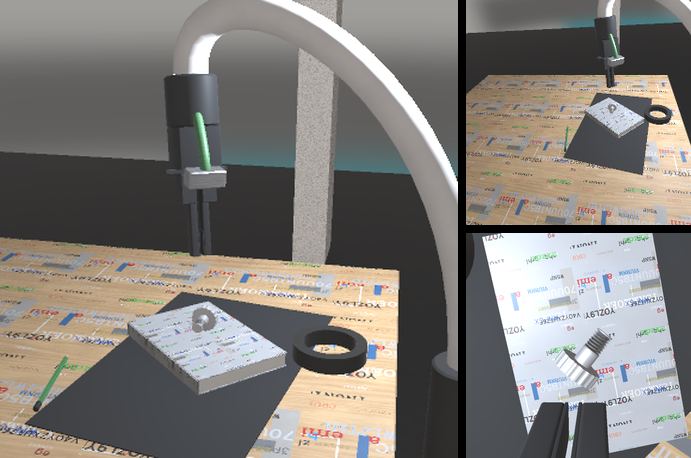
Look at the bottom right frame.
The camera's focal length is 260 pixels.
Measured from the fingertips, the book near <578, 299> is 13.3 cm away.
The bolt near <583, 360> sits 20.5 cm from the camera.
